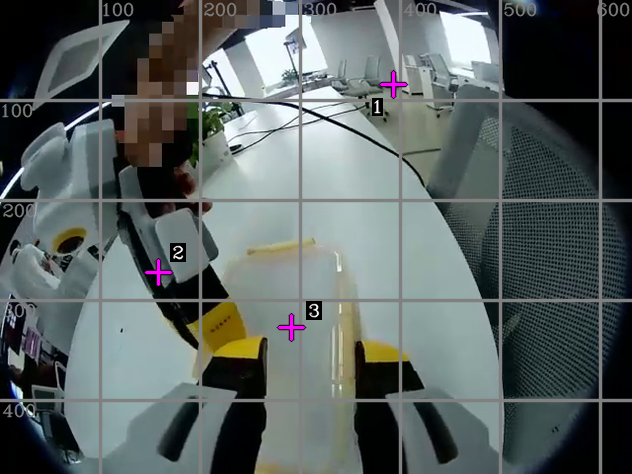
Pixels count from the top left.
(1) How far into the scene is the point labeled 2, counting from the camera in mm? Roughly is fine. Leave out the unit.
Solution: 82
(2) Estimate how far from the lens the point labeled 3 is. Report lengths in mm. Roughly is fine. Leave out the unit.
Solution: 205
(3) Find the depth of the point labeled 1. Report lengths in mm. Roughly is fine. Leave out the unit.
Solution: 3850
